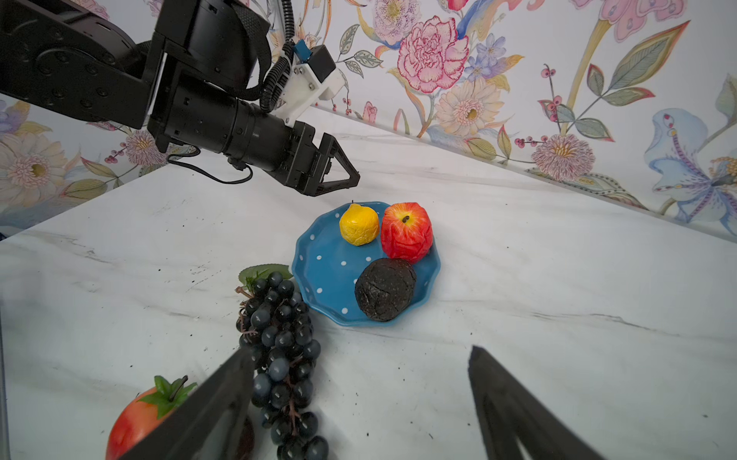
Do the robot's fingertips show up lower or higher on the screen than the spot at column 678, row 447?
higher
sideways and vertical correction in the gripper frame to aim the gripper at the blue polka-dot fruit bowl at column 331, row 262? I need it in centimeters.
left by 4.3 centimeters / down by 12.3 centimeters
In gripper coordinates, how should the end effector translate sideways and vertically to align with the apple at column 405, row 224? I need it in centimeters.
right by 5.3 centimeters / down by 5.5 centimeters
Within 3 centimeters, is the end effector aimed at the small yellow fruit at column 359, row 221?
no
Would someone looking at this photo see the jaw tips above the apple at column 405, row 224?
no
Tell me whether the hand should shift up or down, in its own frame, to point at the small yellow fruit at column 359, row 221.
down
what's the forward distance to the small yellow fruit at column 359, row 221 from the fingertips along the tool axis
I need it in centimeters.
25.6 centimeters
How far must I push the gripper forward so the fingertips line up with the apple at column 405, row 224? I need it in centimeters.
21.5 centimeters
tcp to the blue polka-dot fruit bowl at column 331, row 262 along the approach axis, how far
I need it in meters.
0.237 meters
